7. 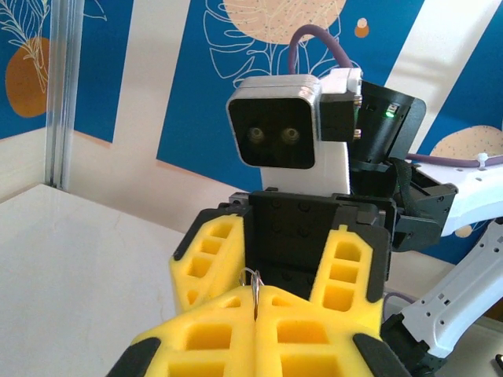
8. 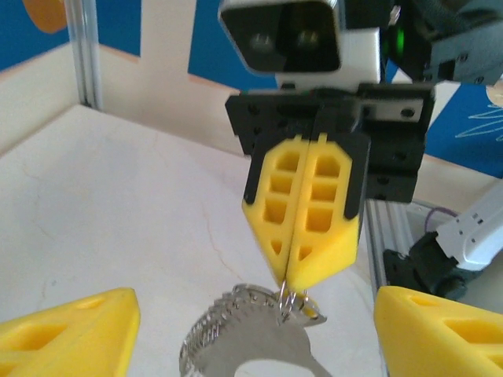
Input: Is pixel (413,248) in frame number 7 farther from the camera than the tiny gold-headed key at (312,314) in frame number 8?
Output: Yes.
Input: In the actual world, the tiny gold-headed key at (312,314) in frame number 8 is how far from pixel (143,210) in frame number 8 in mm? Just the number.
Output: 462
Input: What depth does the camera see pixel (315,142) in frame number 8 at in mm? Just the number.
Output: 139
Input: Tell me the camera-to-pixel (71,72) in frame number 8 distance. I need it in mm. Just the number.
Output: 684
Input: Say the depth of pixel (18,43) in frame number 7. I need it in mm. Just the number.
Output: 554
